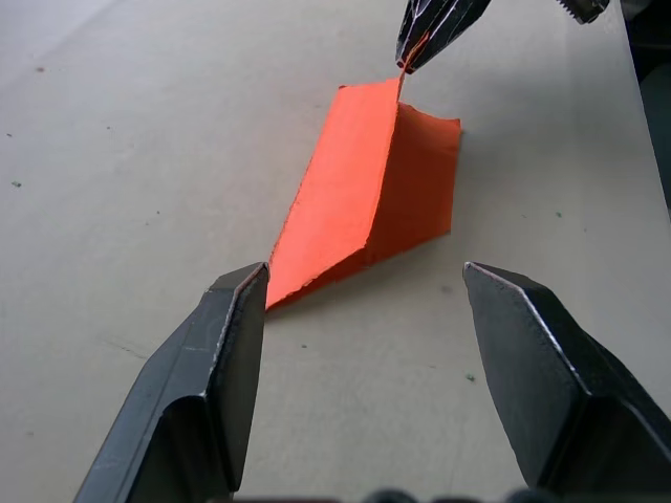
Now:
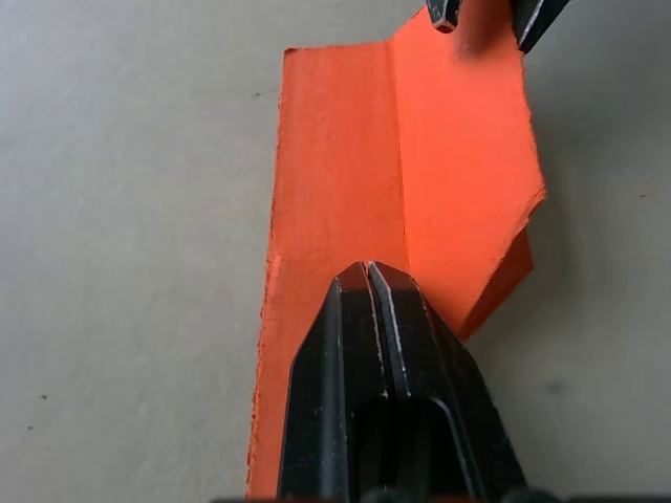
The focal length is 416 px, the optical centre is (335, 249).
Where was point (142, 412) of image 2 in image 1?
[214, 233]
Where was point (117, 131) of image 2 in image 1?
[233, 102]
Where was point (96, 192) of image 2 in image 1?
[214, 127]
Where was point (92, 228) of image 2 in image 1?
[207, 144]
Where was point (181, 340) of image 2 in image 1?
[244, 207]
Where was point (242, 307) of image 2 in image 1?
[282, 202]
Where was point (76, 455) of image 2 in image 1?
[173, 242]
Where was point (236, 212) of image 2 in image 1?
[290, 158]
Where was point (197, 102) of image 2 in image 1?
[282, 100]
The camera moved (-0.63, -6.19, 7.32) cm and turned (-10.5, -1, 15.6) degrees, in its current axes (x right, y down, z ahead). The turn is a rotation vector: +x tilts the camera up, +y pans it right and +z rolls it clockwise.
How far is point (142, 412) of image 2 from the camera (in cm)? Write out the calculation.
Match in image 1: (214, 233)
Lens distortion: small
Corrected for the turn = (214, 233) rotated by (10.5, 1, -15.6) degrees = (210, 189)
Disparity in y = 189 - 412 = -223 px
Pixels from centre = 189 - 249 = -60 px
Depth = (focal length * move down - pixels from centre * move ahead) / disparity = (416 * (-6.19) - (-60) * 7.32) / (-223) = (-2575.04 - (-439.2)) / (-223) = -2135.84 / (-223) = 9.6 cm
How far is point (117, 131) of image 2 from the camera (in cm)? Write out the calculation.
Match in image 1: (233, 102)
Lens distortion: small
Corrected for the turn = (233, 102) rotated by (10.5, 1, -15.6) degrees = (184, 47)
Disparity in y = 47 - 131 = -84 px
Pixels from centre = 47 - 249 = -202 px
Depth = (focal length * move down - pixels from centre * move ahead) / disparity = (416 * (-6.19) - (-202) * 7.32) / (-84) = (-2575.04 - (-1478.64)) / (-84) = -1096.4 / (-84) = 13.1 cm
